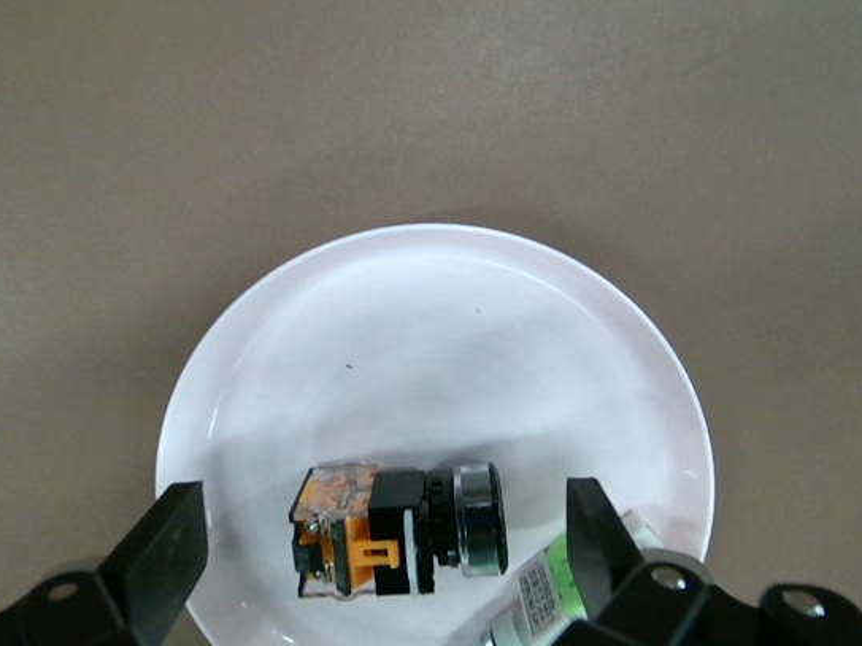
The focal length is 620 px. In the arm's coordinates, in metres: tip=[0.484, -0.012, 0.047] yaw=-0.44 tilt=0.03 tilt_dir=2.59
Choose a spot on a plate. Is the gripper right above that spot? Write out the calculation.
Plate: pixel (407, 345)
Spot straight below the gripper: (398, 419)
Error right in the image ≈ 0.004 m
Error up in the image ≈ 0.027 m
Image right, in the arm's axes = (cos(yaw), sin(yaw)) = (cos(-0.44), sin(-0.44)) = (0.905, -0.426)
Image up, in the arm's axes = (-sin(yaw), cos(yaw)) = (0.426, 0.905)
Move = error right × image right + error up × image up = 0.004 × (0.905, -0.426) + 0.027 × (0.426, 0.905) = (0.015, 0.023) m
Goal = tip + move = (0.484, -0.012) + (0.015, 0.023) = (0.499, 0.011) m
Length of the move = √(0.015² + 0.023²) = 0.027 m
Lined up (within 0.02 m)? 0.027 ≥ 0.02, so no
